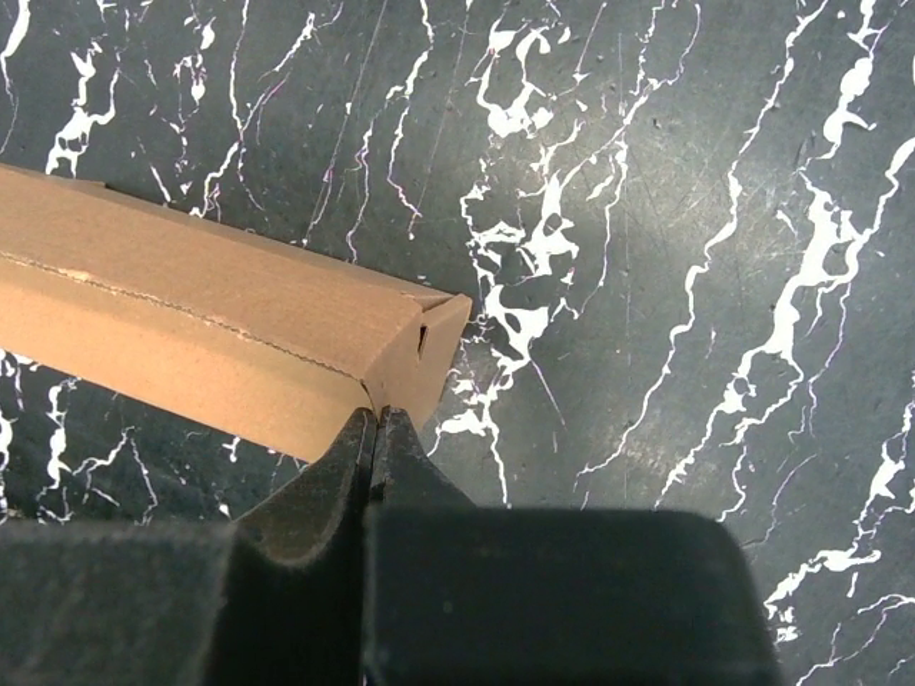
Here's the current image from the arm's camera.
Input: State whether the cardboard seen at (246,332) appears left or right of the gripper.
Output: left
Input: What's the forward offset of the cardboard from the fingertips along the tool axis (cm)?
Output: 2.0 cm
